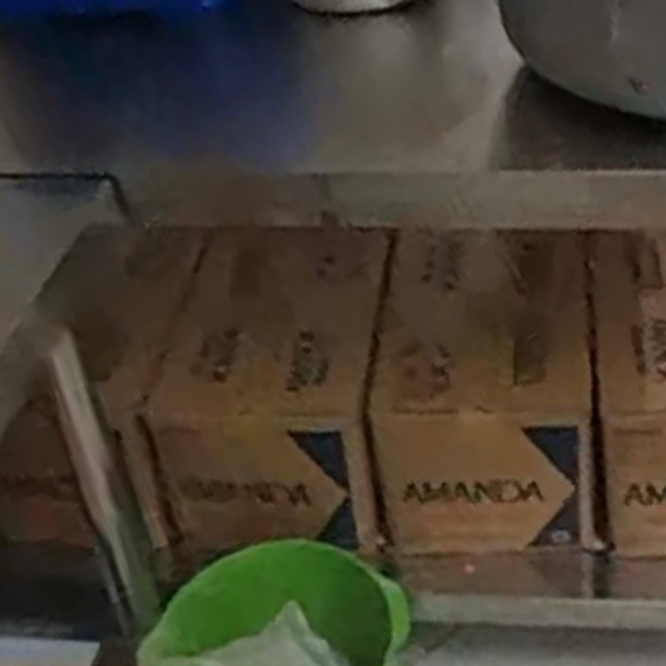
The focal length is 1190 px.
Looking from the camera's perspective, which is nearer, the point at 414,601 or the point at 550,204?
the point at 550,204

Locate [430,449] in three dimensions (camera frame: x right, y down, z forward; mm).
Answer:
(113, 133, 1388)

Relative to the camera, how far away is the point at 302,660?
1315mm

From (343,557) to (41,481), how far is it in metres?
0.41

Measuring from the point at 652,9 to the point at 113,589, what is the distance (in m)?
1.17

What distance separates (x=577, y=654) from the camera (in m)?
1.56

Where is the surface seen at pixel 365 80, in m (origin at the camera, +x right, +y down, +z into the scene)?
(0.036, -0.281, 1.312)

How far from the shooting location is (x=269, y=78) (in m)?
1.27

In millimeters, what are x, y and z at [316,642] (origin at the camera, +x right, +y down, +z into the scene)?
(-16, 336, 1351)

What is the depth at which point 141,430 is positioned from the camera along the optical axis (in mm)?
1471

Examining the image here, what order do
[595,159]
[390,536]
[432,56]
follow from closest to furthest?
[595,159] < [432,56] < [390,536]

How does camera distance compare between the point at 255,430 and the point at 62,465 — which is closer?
the point at 255,430

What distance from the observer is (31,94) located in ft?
5.01

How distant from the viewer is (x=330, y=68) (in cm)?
129.9

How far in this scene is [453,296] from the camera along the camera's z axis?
59.11 inches

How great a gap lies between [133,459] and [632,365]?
62.6 centimetres

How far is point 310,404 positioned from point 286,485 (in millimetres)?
110

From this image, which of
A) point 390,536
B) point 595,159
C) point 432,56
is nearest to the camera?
point 595,159

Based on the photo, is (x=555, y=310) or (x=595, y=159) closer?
(x=595, y=159)

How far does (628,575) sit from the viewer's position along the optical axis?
1429 mm

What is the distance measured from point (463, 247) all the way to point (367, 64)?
29.2 cm

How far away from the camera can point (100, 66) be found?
1524 mm

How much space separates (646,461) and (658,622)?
239mm
